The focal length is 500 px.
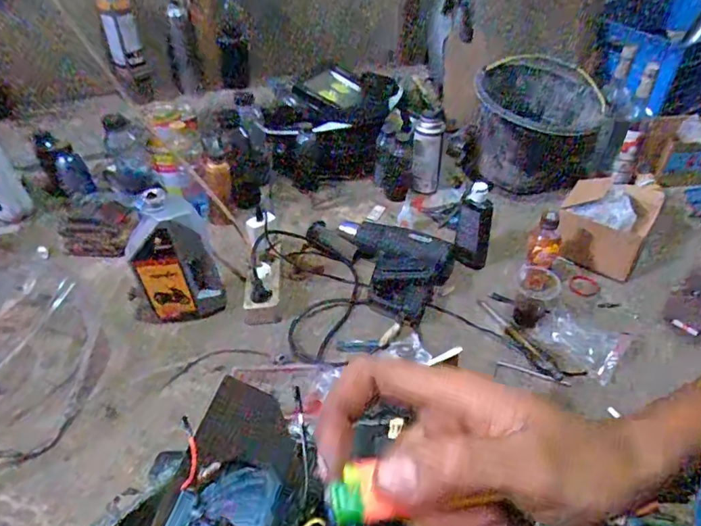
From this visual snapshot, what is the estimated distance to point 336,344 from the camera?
0.799m

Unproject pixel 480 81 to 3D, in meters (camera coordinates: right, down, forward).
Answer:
(0.283, -0.393, 1.053)

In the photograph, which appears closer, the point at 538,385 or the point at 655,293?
the point at 538,385

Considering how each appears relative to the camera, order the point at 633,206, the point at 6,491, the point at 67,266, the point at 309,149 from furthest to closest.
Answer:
the point at 309,149
the point at 67,266
the point at 633,206
the point at 6,491

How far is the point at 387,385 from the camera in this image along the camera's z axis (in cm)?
21.7

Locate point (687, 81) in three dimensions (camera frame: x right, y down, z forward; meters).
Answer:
(0.722, -0.390, 1.006)

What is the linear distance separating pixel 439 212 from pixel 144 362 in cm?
61.0

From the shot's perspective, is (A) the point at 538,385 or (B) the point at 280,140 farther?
(B) the point at 280,140

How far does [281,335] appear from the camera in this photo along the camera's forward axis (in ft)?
2.652

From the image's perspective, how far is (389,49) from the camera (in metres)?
1.285

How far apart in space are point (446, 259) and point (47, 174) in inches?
32.74

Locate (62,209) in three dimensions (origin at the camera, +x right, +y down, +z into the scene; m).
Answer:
(-0.599, -0.111, 1.094)

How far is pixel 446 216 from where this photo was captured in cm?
101.4

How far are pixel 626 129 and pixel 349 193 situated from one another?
0.597 meters

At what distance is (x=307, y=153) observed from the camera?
110.0 cm

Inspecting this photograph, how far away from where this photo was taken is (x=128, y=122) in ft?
3.256

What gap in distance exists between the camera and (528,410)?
0.210 m

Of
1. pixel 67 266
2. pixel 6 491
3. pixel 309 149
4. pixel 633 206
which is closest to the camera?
pixel 6 491

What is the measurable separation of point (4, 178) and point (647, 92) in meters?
1.292

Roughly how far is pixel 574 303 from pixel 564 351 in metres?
0.098

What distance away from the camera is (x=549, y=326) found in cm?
77.6

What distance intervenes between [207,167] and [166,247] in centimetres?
26.8

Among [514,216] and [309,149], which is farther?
[309,149]
